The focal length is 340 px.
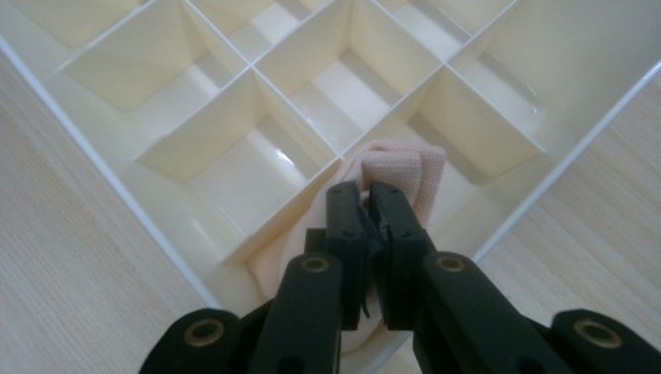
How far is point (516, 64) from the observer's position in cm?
19.3

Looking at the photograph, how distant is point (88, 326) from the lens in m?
0.172

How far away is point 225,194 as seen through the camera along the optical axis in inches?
7.25

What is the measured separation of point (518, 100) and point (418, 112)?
0.059m

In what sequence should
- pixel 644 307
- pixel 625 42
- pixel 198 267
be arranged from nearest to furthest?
pixel 198 267, pixel 625 42, pixel 644 307

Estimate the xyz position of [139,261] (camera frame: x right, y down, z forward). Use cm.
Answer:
(-10.0, 3.9, 17.8)

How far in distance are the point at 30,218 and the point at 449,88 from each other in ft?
0.757

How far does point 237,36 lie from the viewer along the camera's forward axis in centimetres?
20.6

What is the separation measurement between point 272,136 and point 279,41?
5.3 cm

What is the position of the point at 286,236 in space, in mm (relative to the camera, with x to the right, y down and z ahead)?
(-21, 23, 165)

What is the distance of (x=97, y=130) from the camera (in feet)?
0.432

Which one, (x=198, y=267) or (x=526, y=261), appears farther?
(x=526, y=261)

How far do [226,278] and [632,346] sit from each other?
11.6 cm

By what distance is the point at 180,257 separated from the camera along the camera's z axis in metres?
0.103

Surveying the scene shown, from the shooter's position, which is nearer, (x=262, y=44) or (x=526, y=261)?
(x=526, y=261)

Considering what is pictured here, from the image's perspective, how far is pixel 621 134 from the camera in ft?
0.631

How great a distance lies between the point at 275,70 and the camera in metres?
0.167

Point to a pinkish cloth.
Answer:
(406, 176)
